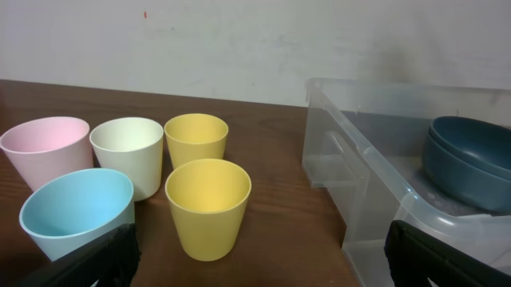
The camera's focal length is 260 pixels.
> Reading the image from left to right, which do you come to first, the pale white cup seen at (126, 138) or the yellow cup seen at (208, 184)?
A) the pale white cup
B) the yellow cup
A
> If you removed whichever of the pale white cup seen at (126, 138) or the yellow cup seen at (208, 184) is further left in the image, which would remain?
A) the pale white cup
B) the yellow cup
B
